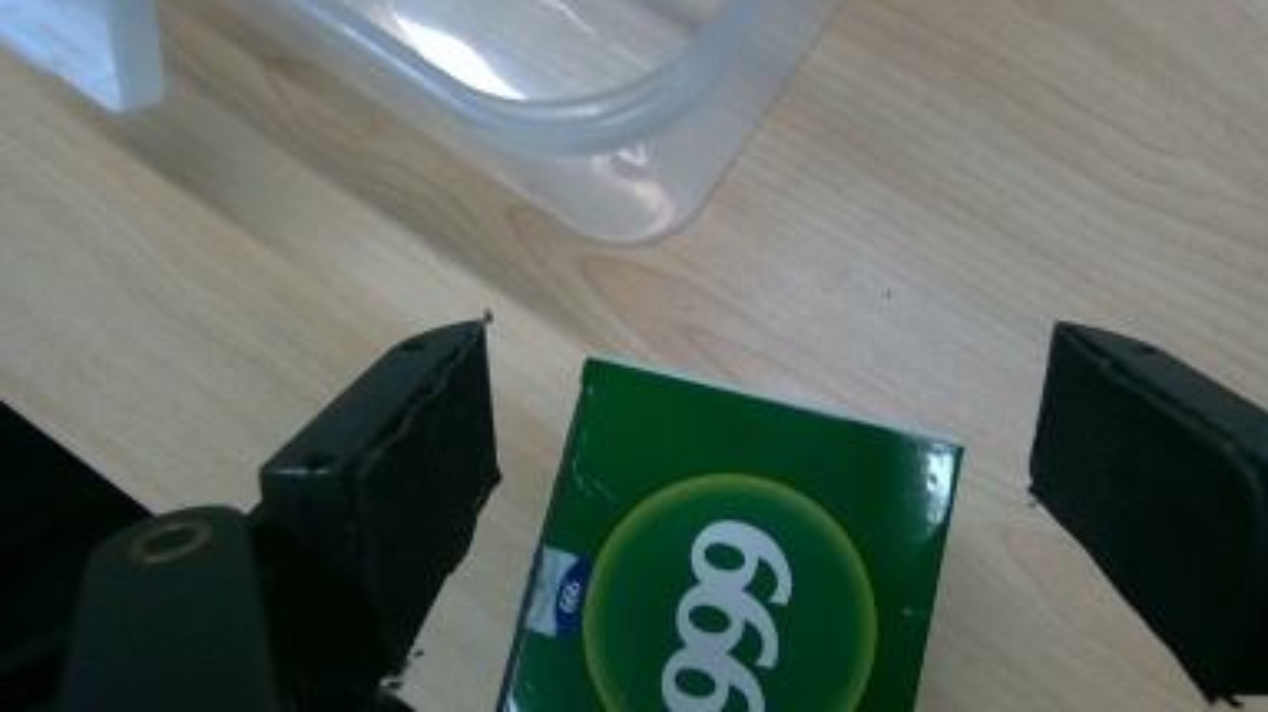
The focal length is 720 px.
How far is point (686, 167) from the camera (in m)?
0.225
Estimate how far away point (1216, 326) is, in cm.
21.5
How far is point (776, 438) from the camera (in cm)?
13.7
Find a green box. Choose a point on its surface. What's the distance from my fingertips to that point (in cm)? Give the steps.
Where the fingertips would meet: pixel (757, 369), depth: about 11.2 cm
Green box: pixel (739, 571), depth: about 13.3 cm
Forward = object depth - fingertip depth = 13.3 - 11.2 = 2.1 cm
Right of the fingertips: about -0.1 cm
Down from the fingertips: about 3.9 cm
Distance = sqrt(forward^2 + right^2 + down^2) = sqrt(2.1^2 + (-0.1)^2 + 3.9^2) = 4.4 cm
